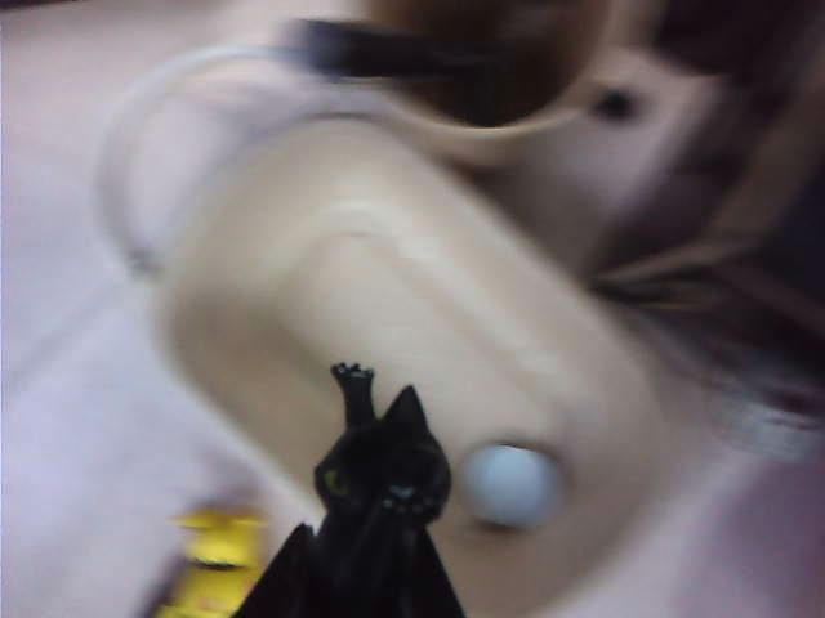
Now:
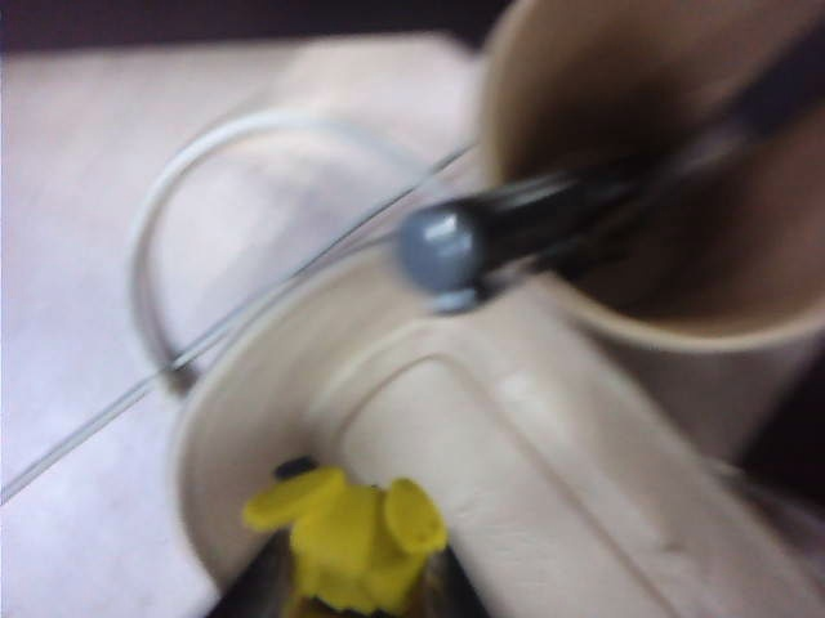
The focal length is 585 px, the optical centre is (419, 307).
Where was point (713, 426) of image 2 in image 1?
[561, 258]
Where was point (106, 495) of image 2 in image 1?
[98, 378]
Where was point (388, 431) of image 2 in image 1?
[321, 295]
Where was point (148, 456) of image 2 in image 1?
[130, 342]
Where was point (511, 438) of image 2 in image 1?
[415, 287]
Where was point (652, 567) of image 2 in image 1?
[528, 365]
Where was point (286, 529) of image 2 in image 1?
on the gripper
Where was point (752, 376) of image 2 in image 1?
[584, 217]
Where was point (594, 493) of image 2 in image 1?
[480, 318]
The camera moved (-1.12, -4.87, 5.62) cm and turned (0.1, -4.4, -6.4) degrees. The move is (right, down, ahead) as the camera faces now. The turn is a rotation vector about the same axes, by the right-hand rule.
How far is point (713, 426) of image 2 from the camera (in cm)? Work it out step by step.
Match in image 1: (561, 258)
Lens distortion: small
Without the rotation = (561, 258) rotated by (-0.1, 4.4, 6.4) degrees = (614, 277)
Disparity in y = 277 - 426 = -149 px
Pixels from centre = 277 - 307 = -30 px
Depth = (focal length * move down - pixels from centre * move ahead) / disparity = (585 * (-4.87) - (-30) * 5.62) / (-149) = (-2848.95 - (-168.6)) / (-149) = -2680.35 / (-149) = 18.0 cm
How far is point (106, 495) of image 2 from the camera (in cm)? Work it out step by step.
Match in image 1: (98, 378)
Lens distortion: small
Without the rotation = (98, 378) rotated by (-0.1, 4.4, 6.4) degrees = (148, 344)
Disparity in y = 344 - 495 = -151 px
Pixels from centre = 344 - 307 = 37 px
Depth = (focal length * move down - pixels from centre * move ahead) / disparity = (585 * (-4.87) - 37 * 5.62) / (-151) = (-2848.95 - 207.94) / (-151) = -3056.89 / (-151) = 20.2 cm
